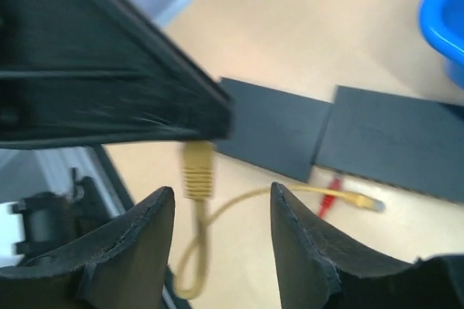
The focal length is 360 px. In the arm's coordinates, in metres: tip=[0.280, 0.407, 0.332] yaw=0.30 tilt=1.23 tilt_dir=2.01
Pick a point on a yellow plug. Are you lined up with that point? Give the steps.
Yellow plug: pixel (199, 169)
Going straight down, the gripper lands at: (221, 193)
Offset right in the picture ≈ -0.007 m
Offset up in the picture ≈ 0.008 m
Picture right, in the arm's axes = (cos(yaw), sin(yaw)) = (cos(0.30), sin(0.30)) = (0.955, 0.296)
Picture up, in the arm's axes = (-sin(yaw), cos(yaw)) = (-0.296, 0.955)
Move = offset right × picture right + offset up × picture up = -0.007 × (0.955, 0.296) + 0.008 × (-0.296, 0.955) = (-0.009, 0.006) m
New position = tip + move = (0.280, 0.407) + (-0.009, 0.006) = (0.271, 0.413) m
Length of the move = √((-0.009)² + 0.006²) = 0.011 m
Lined up (within 0.02 m)? 0.011 < 0.02, so yes
